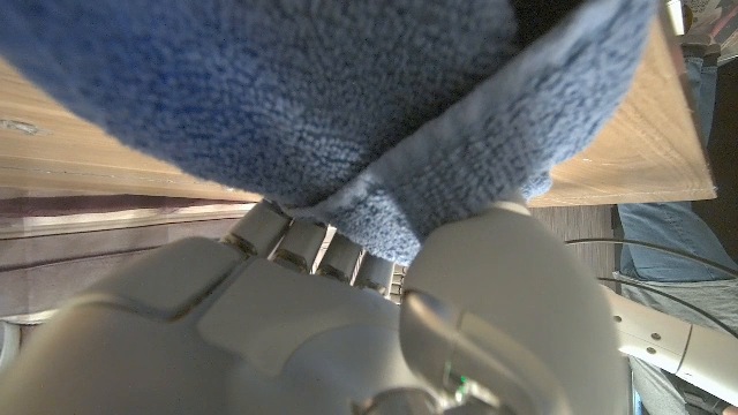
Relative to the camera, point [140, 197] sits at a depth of 573 mm.
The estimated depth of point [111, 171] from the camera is 317 mm.
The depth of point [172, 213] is 601 mm.
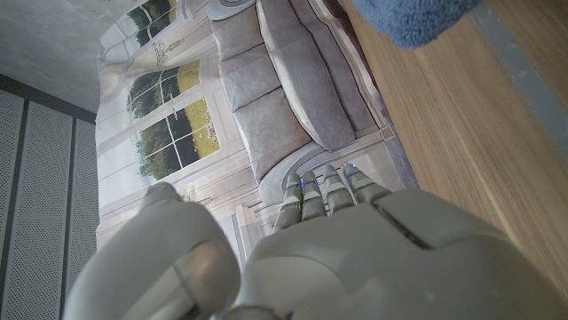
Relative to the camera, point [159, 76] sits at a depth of 638 mm.
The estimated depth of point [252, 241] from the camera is 456 mm.
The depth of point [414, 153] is 382 mm.
